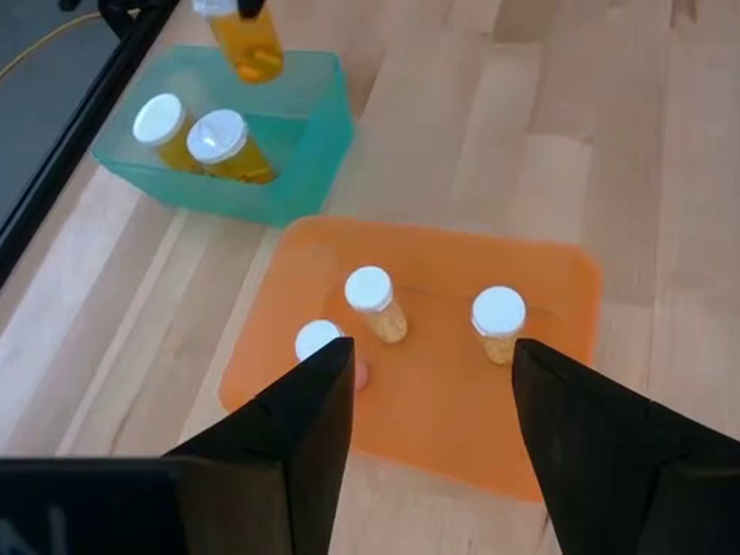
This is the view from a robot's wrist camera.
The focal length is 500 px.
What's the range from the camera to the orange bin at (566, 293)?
29.1 cm
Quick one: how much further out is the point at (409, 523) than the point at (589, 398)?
20.5 cm
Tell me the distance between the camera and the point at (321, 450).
7.8 cm
